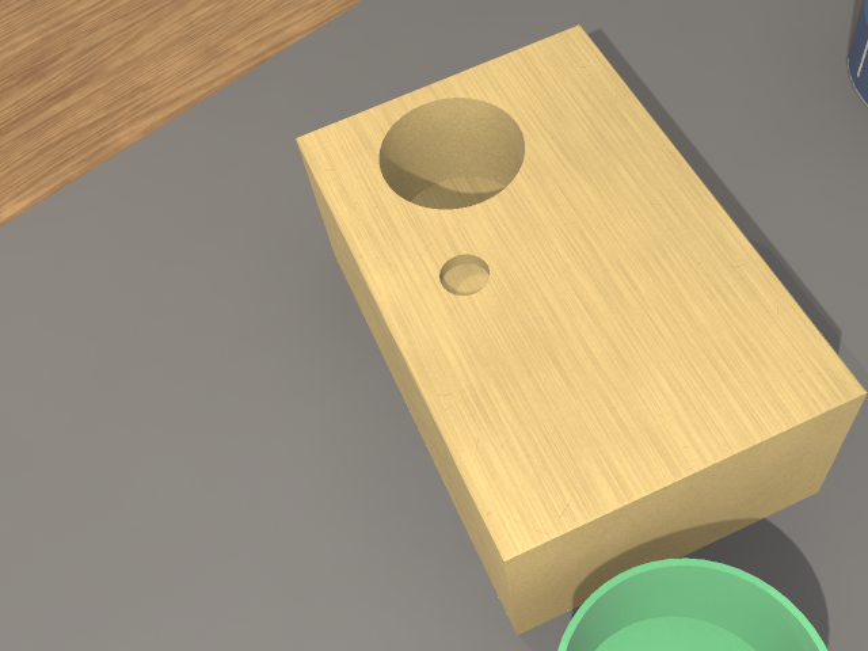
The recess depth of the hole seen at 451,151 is 1.3 inches.
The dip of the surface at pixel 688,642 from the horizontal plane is 0 degrees.
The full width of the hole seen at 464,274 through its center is 0.5 inches.
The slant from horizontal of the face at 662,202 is 0 degrees.
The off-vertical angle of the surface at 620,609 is 3 degrees.
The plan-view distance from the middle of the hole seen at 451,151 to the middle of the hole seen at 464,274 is 1.6 inches.
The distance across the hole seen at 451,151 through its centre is 1.5 inches.
